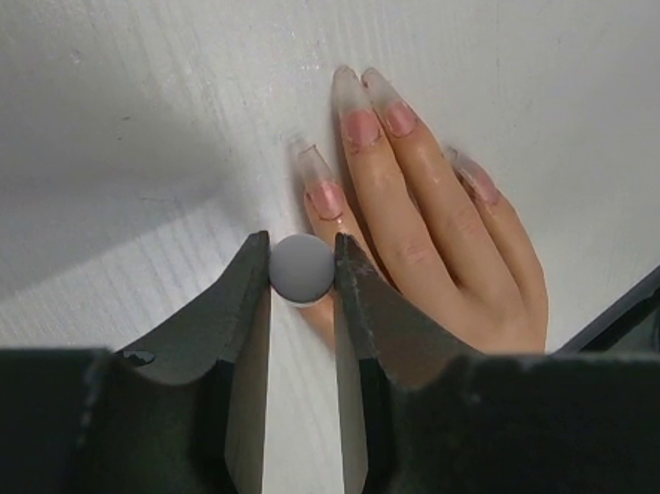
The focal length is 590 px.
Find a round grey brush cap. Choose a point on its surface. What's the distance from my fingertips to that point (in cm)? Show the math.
Where the fingertips would meet: pixel (304, 246), depth: about 14.9 cm
Round grey brush cap: pixel (301, 259), depth: about 13.2 cm
Forward = object depth - fingertip depth = 13.2 - 14.9 = -1.7 cm
Right of the fingertips: about 0.0 cm
Down from the fingertips: about 0.1 cm
Straight-line distance = sqrt(forward^2 + right^2 + down^2) = sqrt((-1.7)^2 + 0.0^2 + 0.1^2) = 1.7 cm
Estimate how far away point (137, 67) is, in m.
0.135
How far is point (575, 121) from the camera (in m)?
0.246
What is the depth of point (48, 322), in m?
0.148
